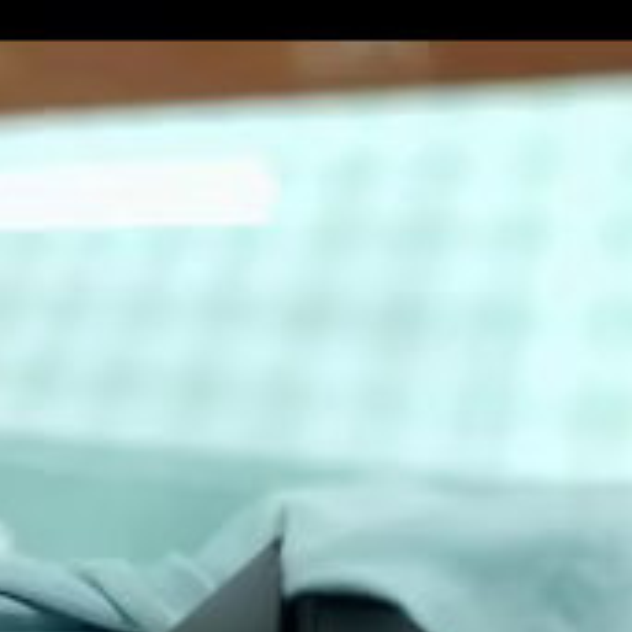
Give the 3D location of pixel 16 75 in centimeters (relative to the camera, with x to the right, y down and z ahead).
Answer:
(-31.0, -24.7, 89.6)

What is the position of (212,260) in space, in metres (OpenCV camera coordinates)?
(-0.090, -0.048, 0.742)

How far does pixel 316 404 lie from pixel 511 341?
152 millimetres

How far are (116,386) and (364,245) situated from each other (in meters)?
0.237

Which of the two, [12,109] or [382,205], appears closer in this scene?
[382,205]

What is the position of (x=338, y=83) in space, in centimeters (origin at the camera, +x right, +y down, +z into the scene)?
(1.9, -20.7, 78.1)

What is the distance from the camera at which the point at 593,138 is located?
0.684 metres

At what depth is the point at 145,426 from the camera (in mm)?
678

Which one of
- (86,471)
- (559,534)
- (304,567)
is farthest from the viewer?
(86,471)

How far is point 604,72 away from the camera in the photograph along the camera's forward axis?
2.315ft

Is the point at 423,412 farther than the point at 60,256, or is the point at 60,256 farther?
the point at 60,256

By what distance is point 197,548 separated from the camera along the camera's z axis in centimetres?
61.5

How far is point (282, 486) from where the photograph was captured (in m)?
0.622

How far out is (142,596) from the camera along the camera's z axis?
603mm

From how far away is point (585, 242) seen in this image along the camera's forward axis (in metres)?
0.649

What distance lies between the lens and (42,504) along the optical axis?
26.54 inches

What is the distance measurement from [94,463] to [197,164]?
0.962ft

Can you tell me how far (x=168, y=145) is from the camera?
2.675ft

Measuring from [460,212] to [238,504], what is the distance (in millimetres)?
291

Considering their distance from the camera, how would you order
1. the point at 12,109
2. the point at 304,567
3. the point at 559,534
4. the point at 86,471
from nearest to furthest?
the point at 304,567, the point at 559,534, the point at 86,471, the point at 12,109

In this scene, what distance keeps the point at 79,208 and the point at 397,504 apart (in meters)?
0.431

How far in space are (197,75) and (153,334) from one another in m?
0.269

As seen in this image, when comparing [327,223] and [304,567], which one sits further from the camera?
[327,223]
